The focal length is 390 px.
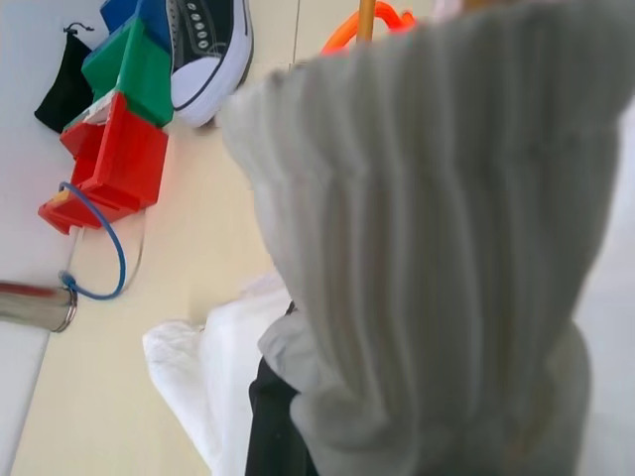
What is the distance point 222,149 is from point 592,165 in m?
0.38

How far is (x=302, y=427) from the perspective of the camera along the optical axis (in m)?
0.07

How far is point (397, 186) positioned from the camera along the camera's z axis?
69 millimetres

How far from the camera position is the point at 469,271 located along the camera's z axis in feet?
0.22

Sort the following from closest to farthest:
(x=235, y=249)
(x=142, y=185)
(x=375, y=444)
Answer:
1. (x=375, y=444)
2. (x=235, y=249)
3. (x=142, y=185)

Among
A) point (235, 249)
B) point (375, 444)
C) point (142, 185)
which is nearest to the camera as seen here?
point (375, 444)

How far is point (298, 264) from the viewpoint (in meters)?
0.08

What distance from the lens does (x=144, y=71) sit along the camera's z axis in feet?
1.60

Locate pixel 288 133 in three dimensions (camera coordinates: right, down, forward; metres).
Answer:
(-0.006, -0.021, 0.077)

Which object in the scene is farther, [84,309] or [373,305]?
[84,309]

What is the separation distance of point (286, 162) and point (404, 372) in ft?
0.15

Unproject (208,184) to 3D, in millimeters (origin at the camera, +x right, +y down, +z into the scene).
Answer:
(-113, -57, 408)

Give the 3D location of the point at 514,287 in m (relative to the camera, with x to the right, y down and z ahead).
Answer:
(0.035, 0.008, 0.069)

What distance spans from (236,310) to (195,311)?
0.08 m

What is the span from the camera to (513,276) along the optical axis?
69 millimetres

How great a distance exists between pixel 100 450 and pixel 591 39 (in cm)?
44.8

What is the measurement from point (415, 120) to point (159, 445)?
0.34m

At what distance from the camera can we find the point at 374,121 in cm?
6.8

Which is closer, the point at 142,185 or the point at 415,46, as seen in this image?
the point at 415,46

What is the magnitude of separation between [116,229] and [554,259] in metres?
0.53

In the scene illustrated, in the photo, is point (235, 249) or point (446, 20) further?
point (235, 249)

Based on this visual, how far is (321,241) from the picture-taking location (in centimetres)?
7.5

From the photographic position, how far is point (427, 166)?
0.07 m
